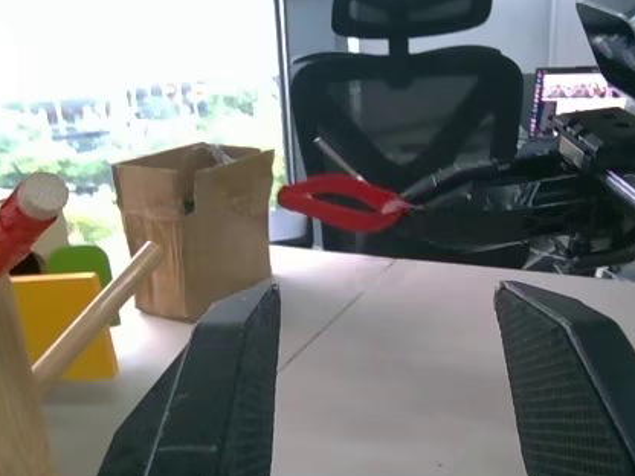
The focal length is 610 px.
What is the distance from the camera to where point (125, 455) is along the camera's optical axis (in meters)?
0.063

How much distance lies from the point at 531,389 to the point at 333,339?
1.471 feet

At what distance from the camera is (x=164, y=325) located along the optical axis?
56.9cm

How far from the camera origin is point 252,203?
588mm

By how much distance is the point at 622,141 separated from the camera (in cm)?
23.5

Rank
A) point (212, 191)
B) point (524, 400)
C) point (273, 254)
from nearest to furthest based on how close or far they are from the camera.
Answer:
1. point (524, 400)
2. point (212, 191)
3. point (273, 254)

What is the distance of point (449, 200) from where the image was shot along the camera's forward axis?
0.257m

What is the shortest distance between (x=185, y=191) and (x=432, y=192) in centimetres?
32.3

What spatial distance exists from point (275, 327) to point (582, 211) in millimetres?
191

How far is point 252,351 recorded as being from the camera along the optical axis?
0.077 metres

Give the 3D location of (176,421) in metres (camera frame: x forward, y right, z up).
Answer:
(0.065, -0.015, -0.020)

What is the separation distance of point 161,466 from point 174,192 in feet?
1.582

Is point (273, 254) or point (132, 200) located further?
point (273, 254)

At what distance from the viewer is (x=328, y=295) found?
2.065ft

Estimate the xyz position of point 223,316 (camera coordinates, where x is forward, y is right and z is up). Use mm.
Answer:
(82, -13, -11)

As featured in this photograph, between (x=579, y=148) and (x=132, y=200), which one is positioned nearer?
(x=579, y=148)

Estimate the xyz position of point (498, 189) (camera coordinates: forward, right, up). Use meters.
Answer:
(0.253, 0.076, 0.020)

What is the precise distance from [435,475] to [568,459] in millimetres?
282

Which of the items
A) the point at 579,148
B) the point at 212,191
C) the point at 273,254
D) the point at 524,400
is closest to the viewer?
the point at 524,400

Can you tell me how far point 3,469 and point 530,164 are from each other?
0.735 feet

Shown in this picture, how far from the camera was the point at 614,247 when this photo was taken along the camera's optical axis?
250 millimetres

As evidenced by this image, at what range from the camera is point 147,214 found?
21.71 inches

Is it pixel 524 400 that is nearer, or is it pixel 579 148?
pixel 524 400
